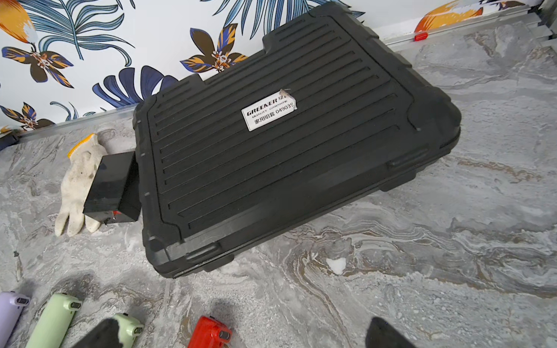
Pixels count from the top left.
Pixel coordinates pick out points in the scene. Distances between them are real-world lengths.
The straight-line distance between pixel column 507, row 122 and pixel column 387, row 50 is 164 millimetres.
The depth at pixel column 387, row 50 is 340 millimetres.
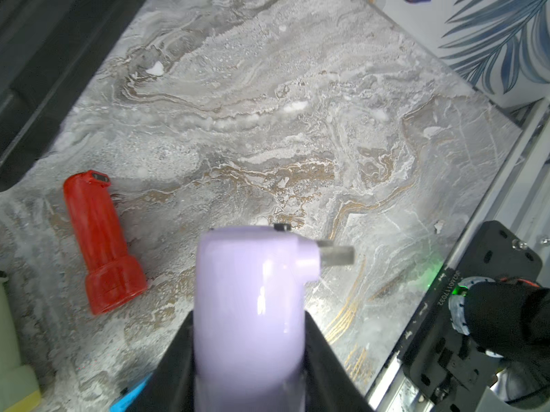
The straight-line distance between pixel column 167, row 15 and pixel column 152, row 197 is 221 millimetres.
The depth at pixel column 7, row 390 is 159 millimetres.
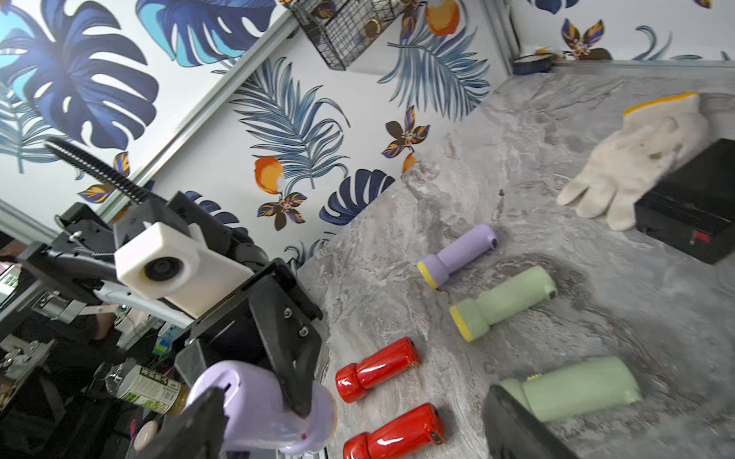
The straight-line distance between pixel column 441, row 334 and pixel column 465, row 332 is 59 millimetres.
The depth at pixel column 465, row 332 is 368 millimetres.
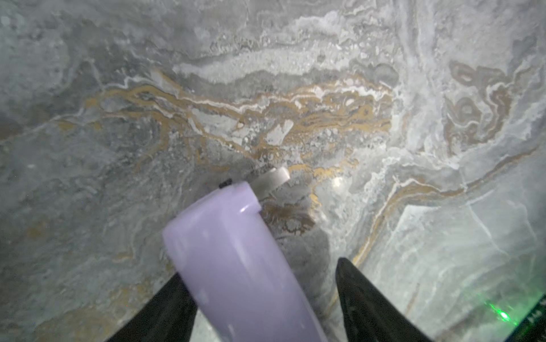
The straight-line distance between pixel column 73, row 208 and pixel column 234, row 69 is 93 millimetres.
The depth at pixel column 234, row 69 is 89 millimetres.
